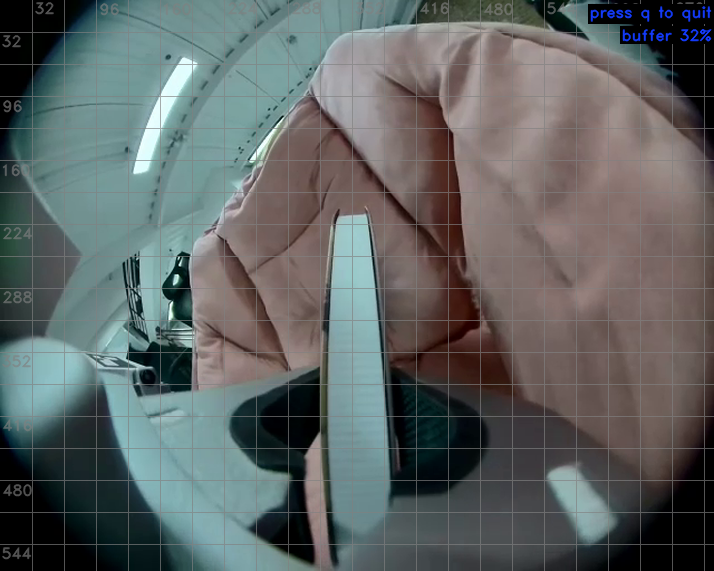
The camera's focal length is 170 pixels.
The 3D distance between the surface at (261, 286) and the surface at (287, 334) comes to 12.6 centimeters.
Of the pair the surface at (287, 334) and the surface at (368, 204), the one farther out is the surface at (287, 334).
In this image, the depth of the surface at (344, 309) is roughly 9.6 centimeters.
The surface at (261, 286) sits 35.9 centimeters from the camera.
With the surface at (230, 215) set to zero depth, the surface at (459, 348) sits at -12.7 centimeters.
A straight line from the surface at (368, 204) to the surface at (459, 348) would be 22.7 centimeters long.
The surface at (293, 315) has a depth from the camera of 33.5 centimeters.
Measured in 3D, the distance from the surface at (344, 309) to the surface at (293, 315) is 27.2 centimeters.
